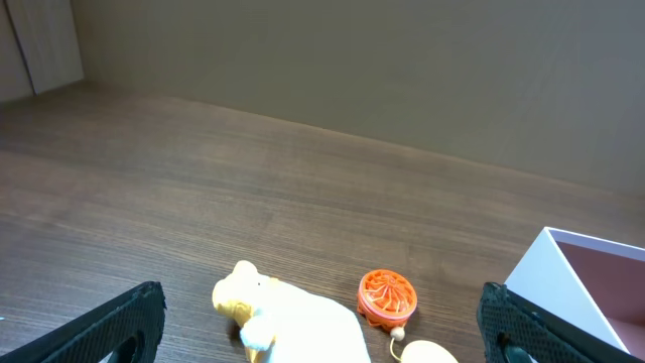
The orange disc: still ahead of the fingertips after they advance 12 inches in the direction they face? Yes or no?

No

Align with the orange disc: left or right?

Right

